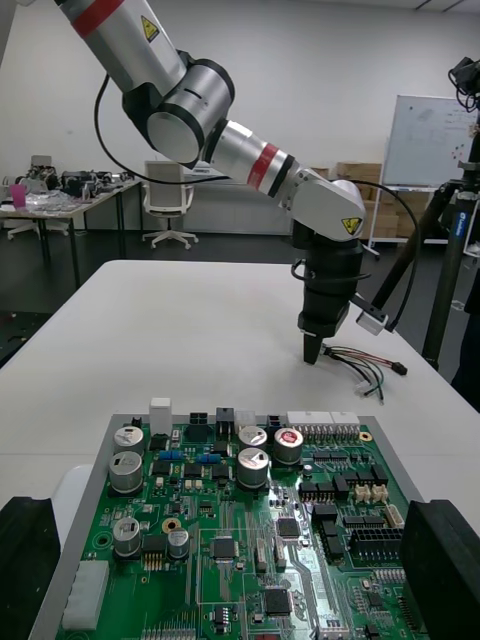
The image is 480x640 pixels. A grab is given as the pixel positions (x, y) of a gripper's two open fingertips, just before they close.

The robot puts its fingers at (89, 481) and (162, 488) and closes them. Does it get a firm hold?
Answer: Yes

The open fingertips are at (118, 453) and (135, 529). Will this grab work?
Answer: No

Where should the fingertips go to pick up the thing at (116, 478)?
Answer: [[69, 482], [183, 478]]

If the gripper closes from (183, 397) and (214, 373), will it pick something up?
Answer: No

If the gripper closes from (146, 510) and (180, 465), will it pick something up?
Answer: No

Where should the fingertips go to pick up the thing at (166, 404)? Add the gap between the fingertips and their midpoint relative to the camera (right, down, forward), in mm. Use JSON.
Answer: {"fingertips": [[151, 443], [180, 412]], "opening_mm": 35, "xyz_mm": [-45, 71, 262]}

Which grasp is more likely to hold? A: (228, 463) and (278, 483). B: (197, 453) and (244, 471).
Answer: A

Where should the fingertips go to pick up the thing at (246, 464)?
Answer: [[232, 449], [275, 504]]

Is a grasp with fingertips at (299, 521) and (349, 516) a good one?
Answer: Yes

